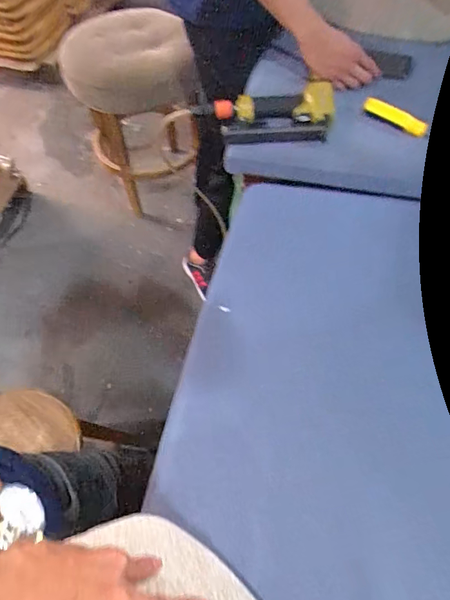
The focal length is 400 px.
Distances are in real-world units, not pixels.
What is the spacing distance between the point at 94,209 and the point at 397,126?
139.8cm

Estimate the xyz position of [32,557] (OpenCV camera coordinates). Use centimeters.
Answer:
(-11.7, 15.7, 24.1)

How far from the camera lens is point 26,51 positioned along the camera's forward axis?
6.961 ft

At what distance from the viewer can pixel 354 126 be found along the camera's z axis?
2.266 ft

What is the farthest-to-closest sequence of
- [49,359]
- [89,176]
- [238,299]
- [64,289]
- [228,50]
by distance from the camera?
[89,176] → [64,289] → [49,359] → [228,50] → [238,299]

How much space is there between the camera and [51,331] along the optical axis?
1.472 m

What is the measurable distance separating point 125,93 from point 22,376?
3.320 ft

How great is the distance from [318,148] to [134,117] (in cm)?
138.7

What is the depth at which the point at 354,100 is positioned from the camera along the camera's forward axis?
71.9 centimetres

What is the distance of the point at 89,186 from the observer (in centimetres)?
178.9

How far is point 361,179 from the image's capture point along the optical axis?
669mm

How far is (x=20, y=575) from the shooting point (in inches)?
8.92

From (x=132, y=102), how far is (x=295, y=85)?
773mm

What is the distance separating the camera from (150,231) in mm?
1636

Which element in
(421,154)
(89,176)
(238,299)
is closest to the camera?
(238,299)

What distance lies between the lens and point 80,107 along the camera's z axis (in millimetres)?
2021

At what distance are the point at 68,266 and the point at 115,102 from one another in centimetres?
65.2

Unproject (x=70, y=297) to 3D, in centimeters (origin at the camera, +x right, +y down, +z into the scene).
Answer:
(-60.2, -0.9, 154.7)

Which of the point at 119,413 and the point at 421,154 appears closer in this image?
the point at 421,154

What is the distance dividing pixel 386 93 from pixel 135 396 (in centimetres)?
106.9

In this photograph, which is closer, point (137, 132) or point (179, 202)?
point (179, 202)

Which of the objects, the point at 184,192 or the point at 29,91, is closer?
the point at 184,192

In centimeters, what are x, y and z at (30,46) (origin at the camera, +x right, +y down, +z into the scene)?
(-102.5, -133.8, 209.2)
